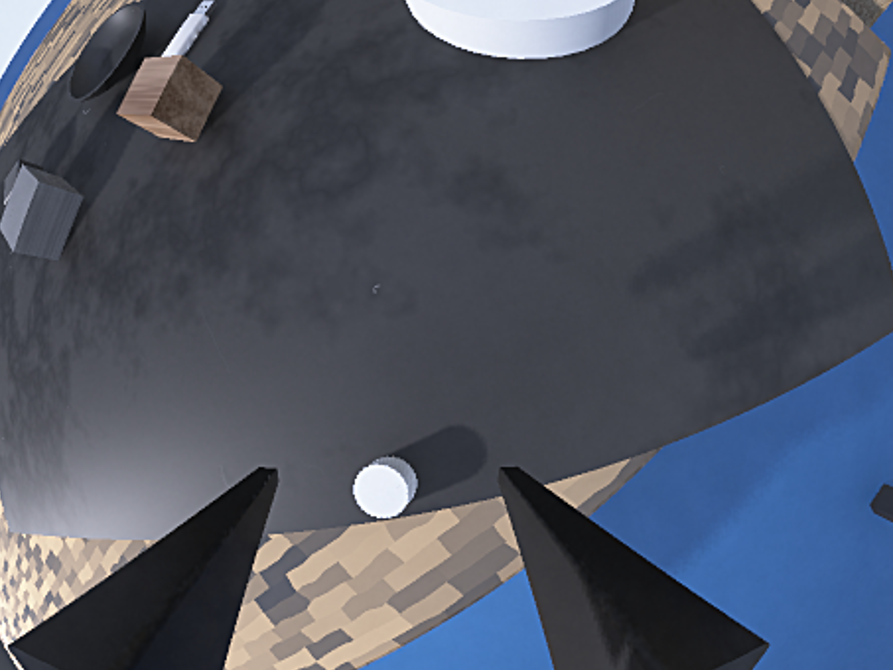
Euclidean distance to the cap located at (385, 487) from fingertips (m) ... 0.03
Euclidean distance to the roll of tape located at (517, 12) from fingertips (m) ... 0.16
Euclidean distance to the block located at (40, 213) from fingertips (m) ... 0.26
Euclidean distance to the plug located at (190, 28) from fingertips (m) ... 0.27
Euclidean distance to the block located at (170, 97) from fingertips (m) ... 0.19
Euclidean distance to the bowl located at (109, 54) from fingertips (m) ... 0.35
